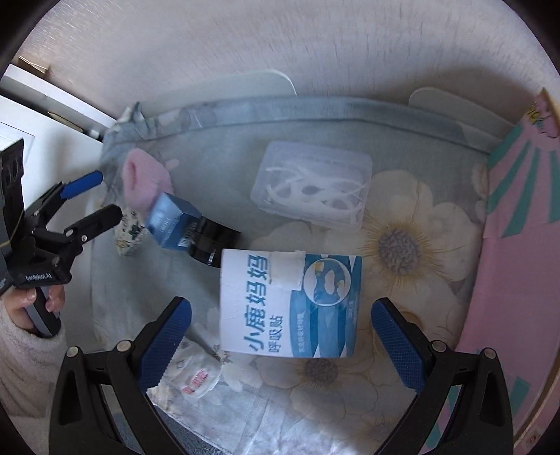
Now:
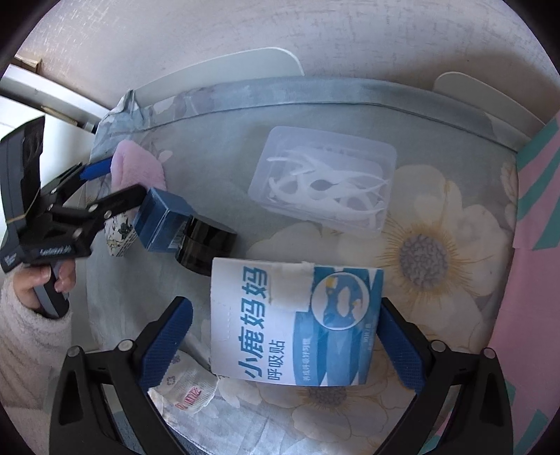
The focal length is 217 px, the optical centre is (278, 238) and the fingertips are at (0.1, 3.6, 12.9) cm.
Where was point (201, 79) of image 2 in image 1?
[203, 95]
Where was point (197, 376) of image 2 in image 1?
[205, 360]
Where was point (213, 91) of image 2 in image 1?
[216, 107]
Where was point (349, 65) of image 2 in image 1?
[335, 85]
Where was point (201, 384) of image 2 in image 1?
[208, 367]
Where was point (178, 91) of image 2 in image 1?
[182, 105]
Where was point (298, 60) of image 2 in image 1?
[291, 80]
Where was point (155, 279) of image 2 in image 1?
[164, 275]
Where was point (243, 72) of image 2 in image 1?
[242, 90]
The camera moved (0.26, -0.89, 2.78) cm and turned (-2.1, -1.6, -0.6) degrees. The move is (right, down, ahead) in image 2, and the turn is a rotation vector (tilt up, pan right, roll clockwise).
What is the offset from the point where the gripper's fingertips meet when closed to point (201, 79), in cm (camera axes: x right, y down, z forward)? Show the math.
Same point in image 1: (203, 95)
Lens distortion: too large to triangulate
Depth ≈ 17.7 cm
Right of the camera ≈ -8.4 cm
Down from the camera ≈ -17.2 cm
From the fingertips = (right, down, depth) - fingertips = (-8.4, -17.2, 17.7) - (0.1, 3.6, 12.9) = (-8.5, -20.8, 4.8) cm
Would closing now pinch that exact spot? no
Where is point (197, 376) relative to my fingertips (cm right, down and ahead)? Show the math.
Same point in image 1: (205, 360)
Lens distortion: too large to triangulate
Depth ≈ 14.5 cm
Right of the camera ≈ -6.7 cm
Down from the camera ≈ 11.6 cm
From the fingertips = (right, down, depth) - fingertips = (-6.7, 11.6, 14.5) - (0.1, 3.6, 12.9) = (-6.8, 8.0, 1.6) cm
Would closing now pinch that exact spot? no
